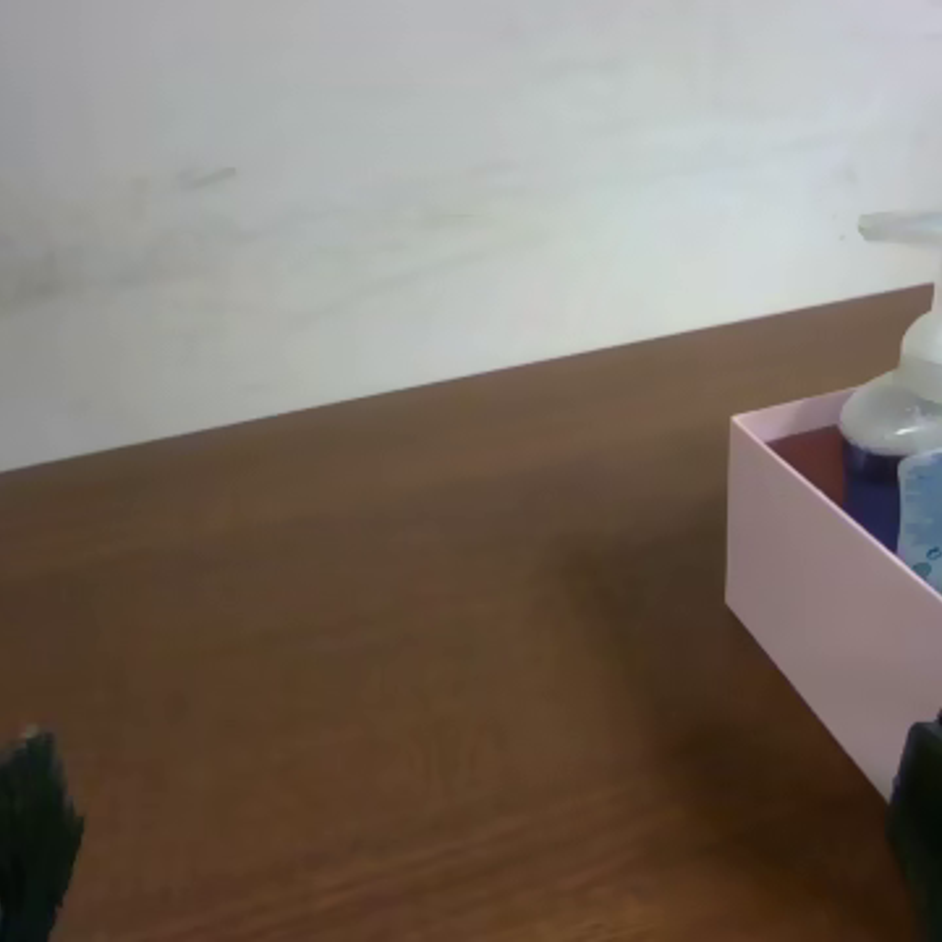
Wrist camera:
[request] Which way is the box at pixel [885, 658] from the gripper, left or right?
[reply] right
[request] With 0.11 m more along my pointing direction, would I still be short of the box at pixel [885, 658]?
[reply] yes
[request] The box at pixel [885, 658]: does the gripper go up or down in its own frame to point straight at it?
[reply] down
